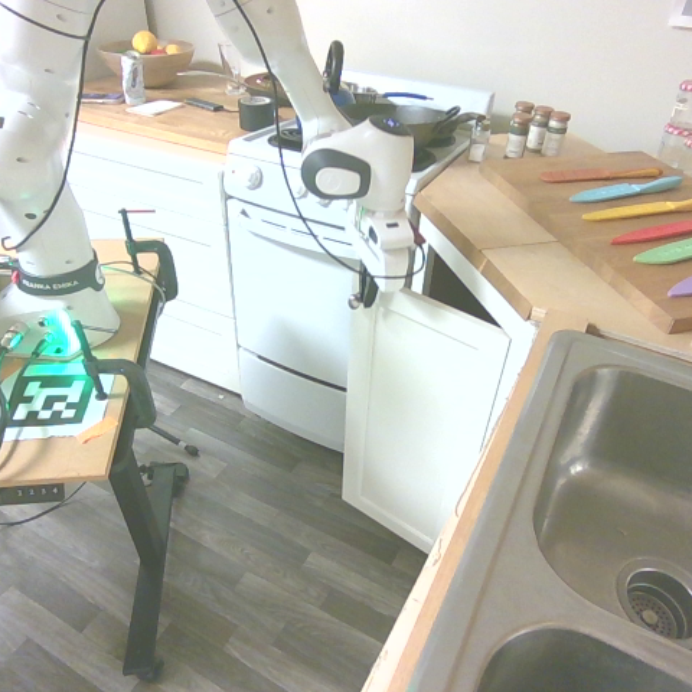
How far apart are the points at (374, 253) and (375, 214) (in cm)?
7.4
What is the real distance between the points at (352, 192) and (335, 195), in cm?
2.7
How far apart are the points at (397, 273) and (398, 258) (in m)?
0.026
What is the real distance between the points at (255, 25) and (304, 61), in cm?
14.5
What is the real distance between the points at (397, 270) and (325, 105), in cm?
29.2
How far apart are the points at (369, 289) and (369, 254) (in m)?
0.084
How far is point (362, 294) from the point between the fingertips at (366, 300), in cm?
2.0
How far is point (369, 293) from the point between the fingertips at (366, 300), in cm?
3.0
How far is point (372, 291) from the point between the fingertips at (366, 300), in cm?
3.3
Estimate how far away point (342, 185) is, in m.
0.882
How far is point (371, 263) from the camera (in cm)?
100.1
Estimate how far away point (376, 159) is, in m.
0.874
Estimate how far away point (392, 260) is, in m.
0.934
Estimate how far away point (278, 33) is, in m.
0.740
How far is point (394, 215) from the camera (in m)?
0.939
